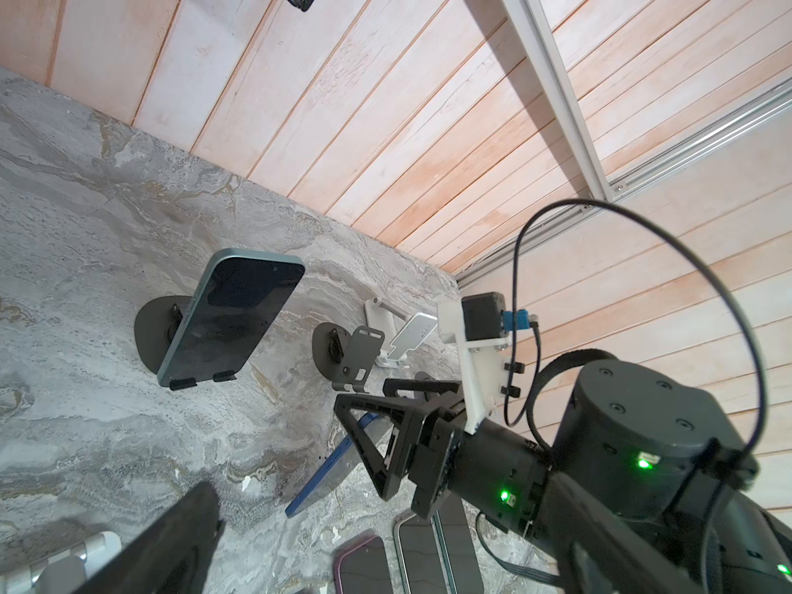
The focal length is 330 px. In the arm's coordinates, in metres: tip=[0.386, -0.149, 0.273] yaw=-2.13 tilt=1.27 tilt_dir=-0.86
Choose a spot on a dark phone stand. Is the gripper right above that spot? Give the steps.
Dark phone stand: pixel (150, 329)
Going straight down, the gripper lands at: (123, 561)
Offset right in the picture ≈ -0.048 m (measured in the arm's xy plane; from this camera angle, the point appears right of the landing spot)
Offset up in the picture ≈ 0.162 m
Picture right, in the arm's axes = (cos(yaw), sin(yaw)) = (cos(-2.13), sin(-2.13)) = (-0.531, -0.848)
Picture up, in the arm's axes = (-sin(yaw), cos(yaw)) = (0.848, -0.531)
Move = offset right × picture right + offset up × picture up = -0.048 × (-0.531, -0.848) + 0.162 × (0.848, -0.531) = (0.163, -0.045) m
Goal = tip + move = (0.386, -0.149) + (0.163, -0.045) = (0.549, -0.194) m
Distance to move = √(0.163² + (-0.045)²) = 0.169 m
Lined up (within 0.02 m)? 0.169 ≥ 0.02, so no
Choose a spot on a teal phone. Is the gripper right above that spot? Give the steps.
Teal phone: pixel (234, 313)
Going straight down, the gripper lands at: (123, 561)
Offset right in the picture ≈ -0.012 m (measured in the arm's xy plane; from this camera angle, the point appears right of the landing spot)
Offset up in the picture ≈ 0.139 m
Picture right, in the arm's axes = (cos(yaw), sin(yaw)) = (cos(-2.13), sin(-2.13)) = (-0.531, -0.848)
Picture up, in the arm's axes = (-sin(yaw), cos(yaw)) = (0.848, -0.531)
Move = offset right × picture right + offset up × picture up = -0.012 × (-0.531, -0.848) + 0.139 × (0.848, -0.531) = (0.124, -0.064) m
Goal = tip + move = (0.386, -0.149) + (0.124, -0.064) = (0.510, -0.213) m
Distance to move = √(0.124² + (-0.064)²) = 0.140 m
Lined up (within 0.02 m)? 0.140 ≥ 0.02, so no
